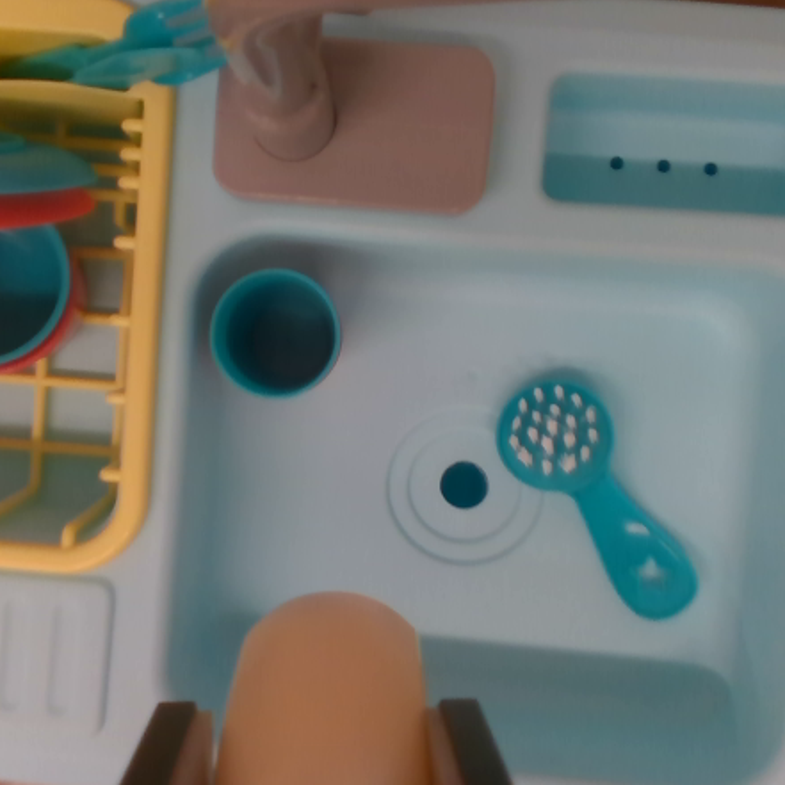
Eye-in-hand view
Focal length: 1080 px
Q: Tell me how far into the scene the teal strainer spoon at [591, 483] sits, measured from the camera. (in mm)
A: It's about 385 millimetres away.
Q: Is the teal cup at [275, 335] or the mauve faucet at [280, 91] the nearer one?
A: The nearer one is the mauve faucet.
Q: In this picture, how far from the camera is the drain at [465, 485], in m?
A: Approximately 0.412 metres.
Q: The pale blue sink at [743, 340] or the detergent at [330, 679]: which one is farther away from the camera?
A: The farther one is the pale blue sink.
